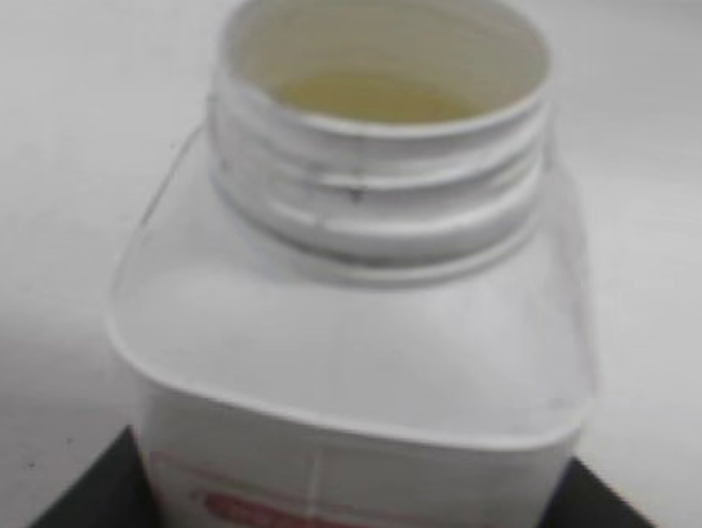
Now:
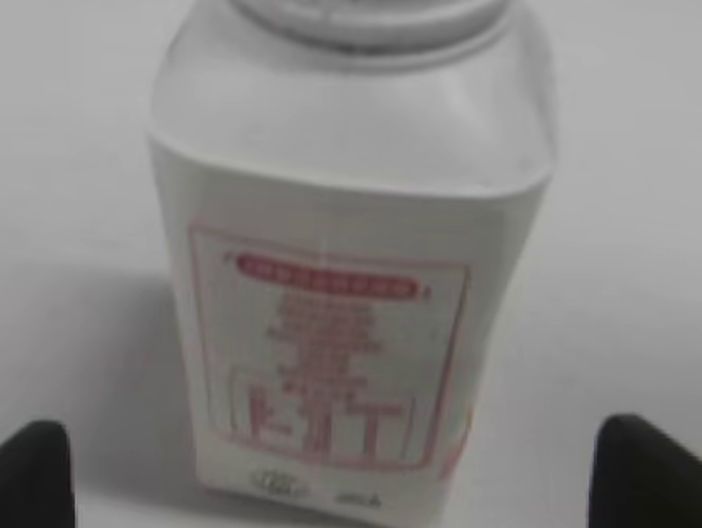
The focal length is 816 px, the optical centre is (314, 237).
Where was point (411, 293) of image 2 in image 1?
out of view
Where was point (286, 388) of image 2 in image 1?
out of view
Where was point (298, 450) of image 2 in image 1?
out of view
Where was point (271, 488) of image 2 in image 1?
out of view
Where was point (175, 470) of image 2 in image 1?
out of view
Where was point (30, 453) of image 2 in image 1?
on the gripper
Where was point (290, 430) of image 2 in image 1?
out of view
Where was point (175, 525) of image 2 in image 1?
out of view
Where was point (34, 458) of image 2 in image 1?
on the gripper
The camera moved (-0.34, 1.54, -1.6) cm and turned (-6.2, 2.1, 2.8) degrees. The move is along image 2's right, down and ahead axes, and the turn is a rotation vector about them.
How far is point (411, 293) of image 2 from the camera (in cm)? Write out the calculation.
Same point in image 1: out of view, so can't triangulate
Depth by eye ≈ 10.4 cm
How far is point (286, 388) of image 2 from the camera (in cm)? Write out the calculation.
Same point in image 1: out of view, so can't triangulate
Depth by eye ≈ 12.0 cm
